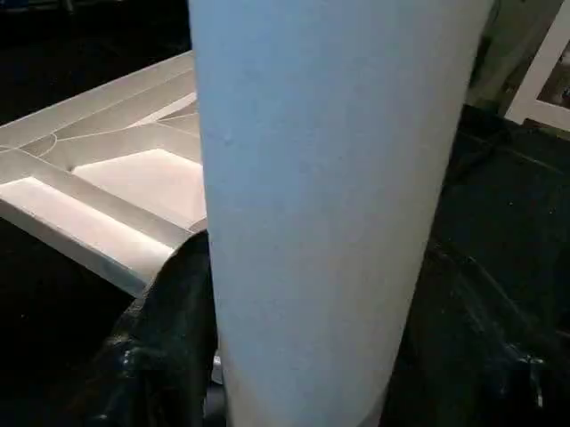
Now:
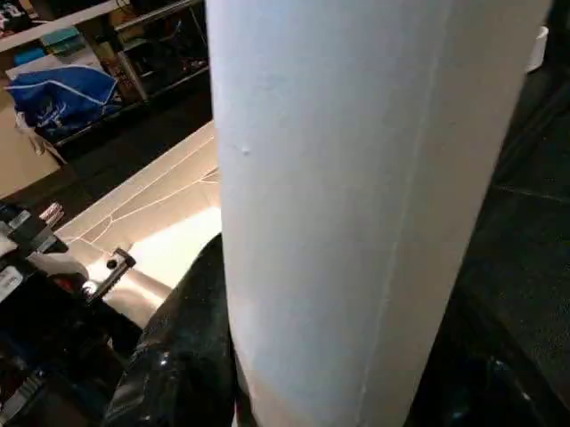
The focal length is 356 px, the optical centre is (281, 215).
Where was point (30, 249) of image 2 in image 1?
out of view
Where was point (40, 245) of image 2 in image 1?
out of view
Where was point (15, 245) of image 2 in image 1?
out of view
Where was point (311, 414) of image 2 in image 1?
out of view
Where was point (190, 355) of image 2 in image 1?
on the gripper
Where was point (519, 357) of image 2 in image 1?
on the gripper
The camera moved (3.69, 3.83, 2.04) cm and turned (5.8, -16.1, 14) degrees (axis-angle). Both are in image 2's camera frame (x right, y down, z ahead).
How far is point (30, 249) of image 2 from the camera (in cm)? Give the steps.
Match in image 1: out of view, so can't triangulate
Depth by eye ≈ 21.0 cm
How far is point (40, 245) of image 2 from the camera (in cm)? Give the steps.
Match in image 1: out of view, so can't triangulate
Depth by eye ≈ 21.6 cm
